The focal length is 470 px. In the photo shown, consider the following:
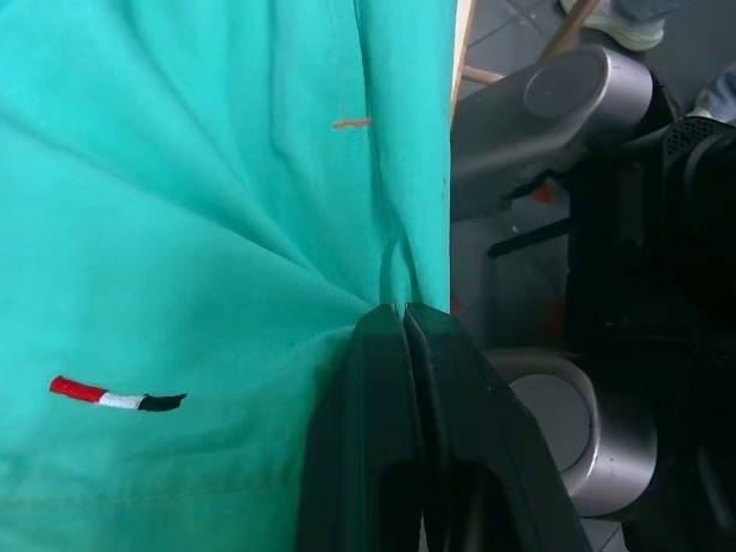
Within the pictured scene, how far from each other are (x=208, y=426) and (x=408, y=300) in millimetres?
46

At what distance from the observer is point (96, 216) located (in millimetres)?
101

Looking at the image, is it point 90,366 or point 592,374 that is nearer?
point 90,366

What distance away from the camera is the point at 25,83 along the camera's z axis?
10.2 cm

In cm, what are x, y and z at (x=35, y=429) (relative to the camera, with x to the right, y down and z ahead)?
(-6.4, 3.0, 8.9)

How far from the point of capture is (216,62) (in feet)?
0.375

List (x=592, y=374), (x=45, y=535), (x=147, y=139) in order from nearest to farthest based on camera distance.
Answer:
(x=45, y=535), (x=147, y=139), (x=592, y=374)

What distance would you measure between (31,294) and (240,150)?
54 millimetres

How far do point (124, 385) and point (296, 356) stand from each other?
0.036 meters

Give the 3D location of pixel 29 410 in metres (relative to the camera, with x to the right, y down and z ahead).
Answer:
(-0.066, 0.026, 0.090)

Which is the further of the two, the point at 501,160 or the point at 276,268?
the point at 501,160

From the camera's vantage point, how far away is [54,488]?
0.280 feet

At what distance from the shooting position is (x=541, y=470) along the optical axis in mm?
60

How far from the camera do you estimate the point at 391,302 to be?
96 mm

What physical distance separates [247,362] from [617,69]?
336mm

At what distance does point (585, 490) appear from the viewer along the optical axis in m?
0.271

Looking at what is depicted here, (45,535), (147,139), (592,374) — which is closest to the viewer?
(45,535)

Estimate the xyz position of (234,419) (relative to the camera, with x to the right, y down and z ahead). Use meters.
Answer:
(-0.025, 0.027, 0.087)

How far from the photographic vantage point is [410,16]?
108mm

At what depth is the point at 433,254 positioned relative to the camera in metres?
0.100

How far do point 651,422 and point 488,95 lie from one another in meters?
0.272

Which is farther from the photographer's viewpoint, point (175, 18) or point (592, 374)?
point (592, 374)
